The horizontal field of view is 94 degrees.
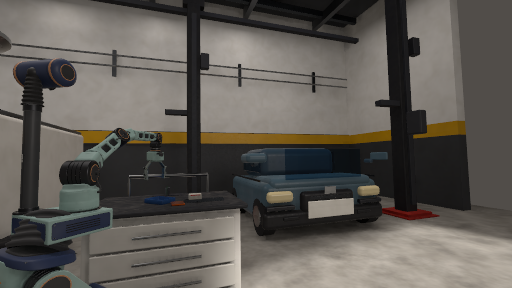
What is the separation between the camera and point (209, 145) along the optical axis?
6.17 metres

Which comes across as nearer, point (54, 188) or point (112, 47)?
point (54, 188)

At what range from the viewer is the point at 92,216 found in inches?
36.03

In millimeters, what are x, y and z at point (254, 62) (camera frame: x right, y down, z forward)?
(-42, -2279, 6750)

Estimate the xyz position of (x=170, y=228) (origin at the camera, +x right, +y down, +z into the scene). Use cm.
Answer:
(-48.0, 47.5, 135.6)

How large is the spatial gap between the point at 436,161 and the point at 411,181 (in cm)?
135.3

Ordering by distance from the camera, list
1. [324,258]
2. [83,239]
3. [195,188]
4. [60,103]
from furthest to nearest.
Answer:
[60,103] → [195,188] → [324,258] → [83,239]

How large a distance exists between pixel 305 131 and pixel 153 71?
14.384 feet

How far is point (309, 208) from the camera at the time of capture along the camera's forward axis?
314.7 cm

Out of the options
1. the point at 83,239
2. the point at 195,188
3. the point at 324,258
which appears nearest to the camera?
the point at 83,239

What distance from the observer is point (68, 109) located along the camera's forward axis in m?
5.29

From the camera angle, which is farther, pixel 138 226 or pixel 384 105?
pixel 384 105

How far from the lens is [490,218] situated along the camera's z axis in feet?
13.09

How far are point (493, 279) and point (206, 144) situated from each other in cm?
537.3

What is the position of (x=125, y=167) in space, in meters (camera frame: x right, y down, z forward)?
(-2.992, 0.539, 5.535)

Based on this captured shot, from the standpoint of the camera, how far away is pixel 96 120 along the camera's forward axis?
5.44 meters

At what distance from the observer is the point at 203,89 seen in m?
6.25

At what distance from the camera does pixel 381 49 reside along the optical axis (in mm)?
6375

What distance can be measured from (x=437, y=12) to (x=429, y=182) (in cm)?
356.0

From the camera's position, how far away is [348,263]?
2399 mm

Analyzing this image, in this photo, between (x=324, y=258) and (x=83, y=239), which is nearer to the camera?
(x=83, y=239)

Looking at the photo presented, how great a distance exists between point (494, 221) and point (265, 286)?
161.62 inches

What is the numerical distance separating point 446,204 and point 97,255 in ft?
19.35
